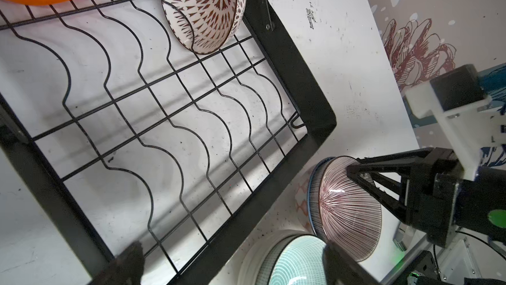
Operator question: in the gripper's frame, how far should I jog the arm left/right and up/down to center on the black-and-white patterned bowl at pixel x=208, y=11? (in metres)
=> Left 0.026 metres, then up 0.113 metres
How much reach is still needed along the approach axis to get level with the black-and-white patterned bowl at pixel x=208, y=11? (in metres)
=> Around 0.214 metres
